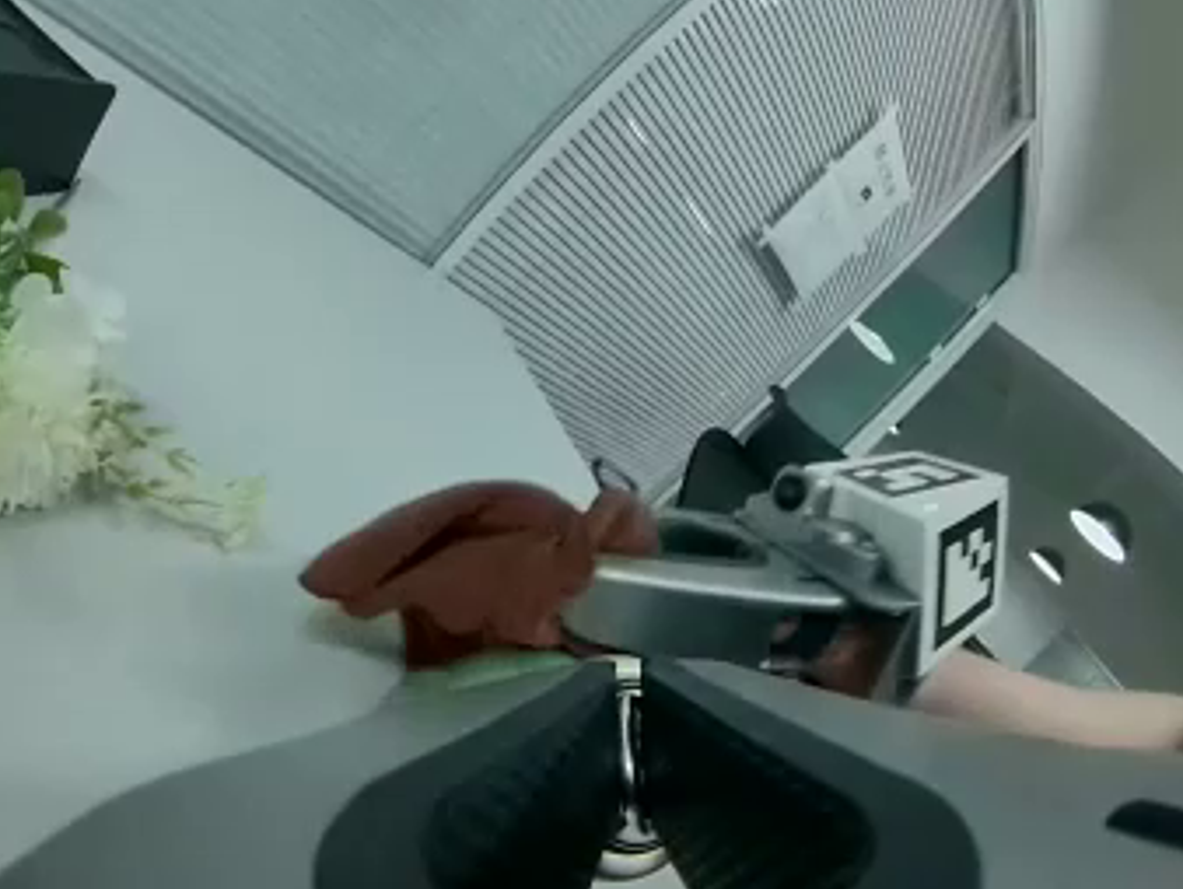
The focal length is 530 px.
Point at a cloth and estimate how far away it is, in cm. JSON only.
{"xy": [446, 558], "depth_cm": 16.4}
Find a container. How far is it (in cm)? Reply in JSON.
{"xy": [684, 610], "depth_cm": 16.9}
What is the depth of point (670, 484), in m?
1.71
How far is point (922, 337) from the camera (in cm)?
206.5
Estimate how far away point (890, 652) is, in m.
0.18
